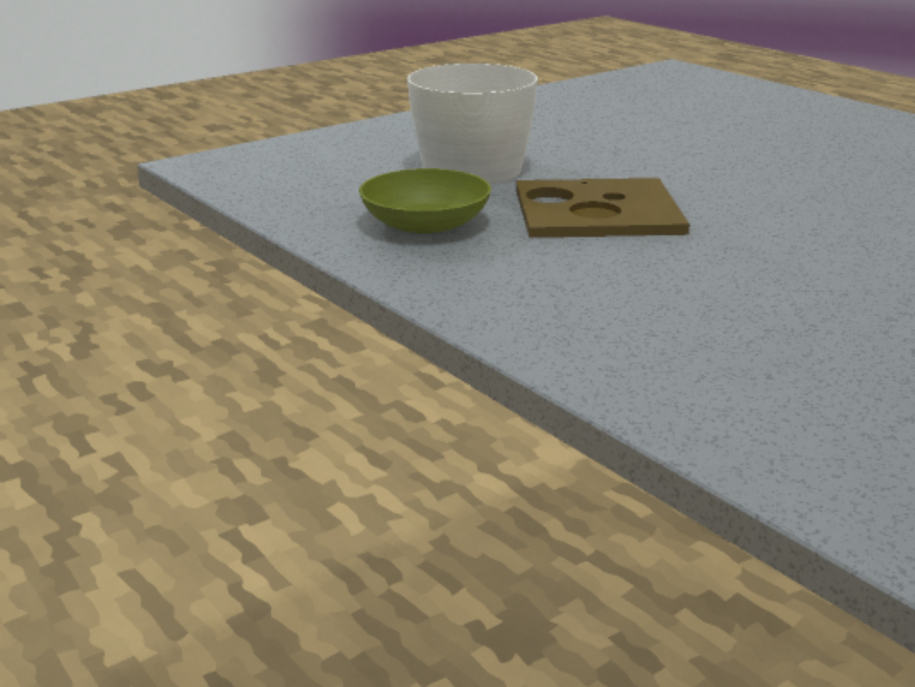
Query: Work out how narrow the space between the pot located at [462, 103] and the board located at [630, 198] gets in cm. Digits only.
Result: 2.6
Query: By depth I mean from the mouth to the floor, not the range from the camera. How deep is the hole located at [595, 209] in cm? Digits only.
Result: 0.7
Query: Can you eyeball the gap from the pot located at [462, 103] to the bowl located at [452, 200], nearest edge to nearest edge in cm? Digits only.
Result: 5.0
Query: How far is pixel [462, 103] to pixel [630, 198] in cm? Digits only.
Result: 20.2
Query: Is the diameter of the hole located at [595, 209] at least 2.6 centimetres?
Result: Yes.
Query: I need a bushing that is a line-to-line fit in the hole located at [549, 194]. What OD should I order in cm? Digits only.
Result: 5.0
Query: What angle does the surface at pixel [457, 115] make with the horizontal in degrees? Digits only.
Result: 84
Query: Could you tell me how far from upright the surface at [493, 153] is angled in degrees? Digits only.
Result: 11
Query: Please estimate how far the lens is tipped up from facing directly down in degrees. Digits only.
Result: 64
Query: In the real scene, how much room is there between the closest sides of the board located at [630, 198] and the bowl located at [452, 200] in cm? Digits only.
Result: 4.0
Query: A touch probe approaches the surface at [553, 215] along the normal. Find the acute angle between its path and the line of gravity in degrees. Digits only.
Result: 0
